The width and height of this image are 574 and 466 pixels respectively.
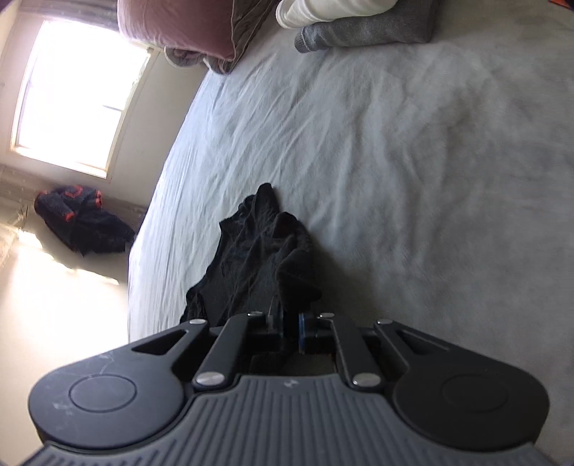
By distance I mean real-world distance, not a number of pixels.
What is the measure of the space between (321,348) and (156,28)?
0.860 meters

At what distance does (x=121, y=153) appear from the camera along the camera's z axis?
217.2cm

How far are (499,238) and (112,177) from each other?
297.5cm

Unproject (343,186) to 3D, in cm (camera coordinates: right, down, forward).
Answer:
(4.6, -4.4, 21.9)

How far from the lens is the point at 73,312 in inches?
65.61

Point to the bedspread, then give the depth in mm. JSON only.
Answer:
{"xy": [394, 161], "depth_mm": 178}

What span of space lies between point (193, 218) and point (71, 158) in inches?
104.76

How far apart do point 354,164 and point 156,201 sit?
1381 millimetres

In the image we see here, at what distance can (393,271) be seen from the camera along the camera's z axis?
0.162m

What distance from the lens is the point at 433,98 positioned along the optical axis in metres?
0.155

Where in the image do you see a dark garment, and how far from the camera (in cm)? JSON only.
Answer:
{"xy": [83, 218], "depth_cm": 198.4}

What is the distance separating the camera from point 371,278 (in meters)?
0.176

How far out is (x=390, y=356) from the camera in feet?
0.226

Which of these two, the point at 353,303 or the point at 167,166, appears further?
the point at 167,166

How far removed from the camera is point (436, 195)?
5.77 inches

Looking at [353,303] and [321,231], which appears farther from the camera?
[321,231]

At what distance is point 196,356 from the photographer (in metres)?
0.073

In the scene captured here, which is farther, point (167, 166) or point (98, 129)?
point (98, 129)

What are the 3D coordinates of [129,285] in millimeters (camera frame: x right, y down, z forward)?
(-1097, 321, 1574)

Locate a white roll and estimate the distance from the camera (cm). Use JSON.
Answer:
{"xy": [323, 11], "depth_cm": 18.2}
